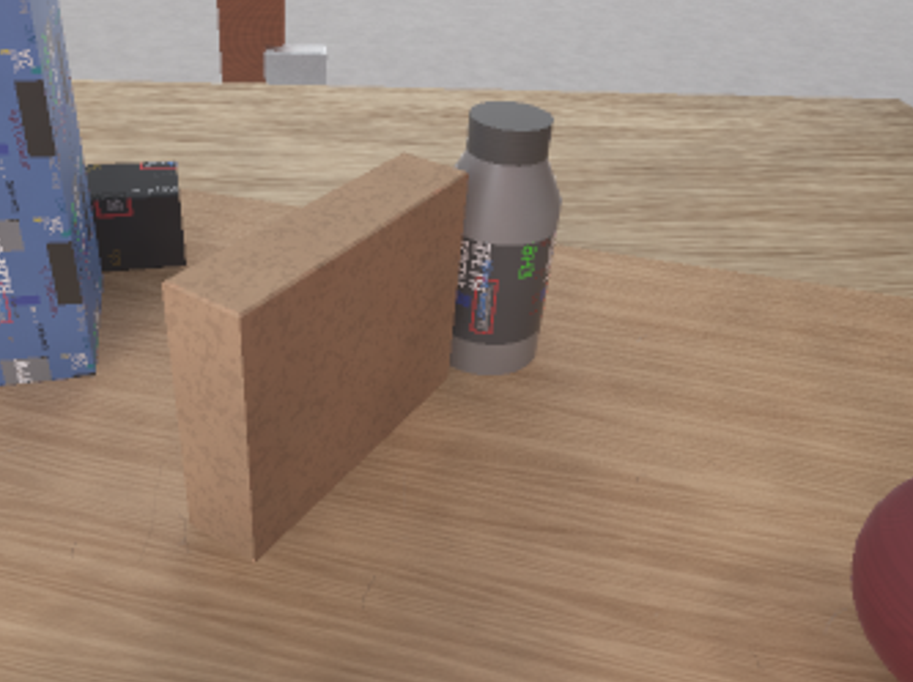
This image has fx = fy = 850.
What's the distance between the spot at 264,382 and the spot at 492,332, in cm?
12.3
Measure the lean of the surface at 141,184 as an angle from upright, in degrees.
88
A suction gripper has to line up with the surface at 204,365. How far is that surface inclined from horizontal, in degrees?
90
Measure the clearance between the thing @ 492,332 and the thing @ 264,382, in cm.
0.8
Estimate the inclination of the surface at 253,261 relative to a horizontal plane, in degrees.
0
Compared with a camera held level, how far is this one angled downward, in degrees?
35
